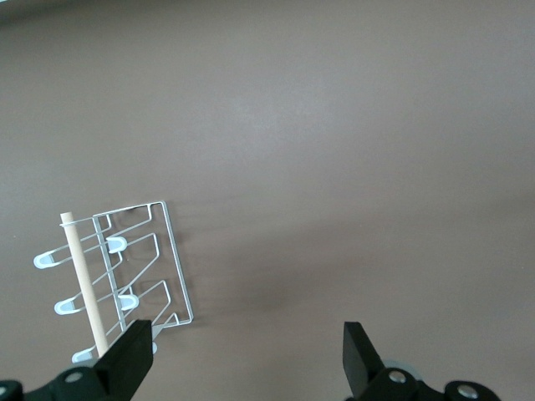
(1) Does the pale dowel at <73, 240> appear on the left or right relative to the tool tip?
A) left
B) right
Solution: A
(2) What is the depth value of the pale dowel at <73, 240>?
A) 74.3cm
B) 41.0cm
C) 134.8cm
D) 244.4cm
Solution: B
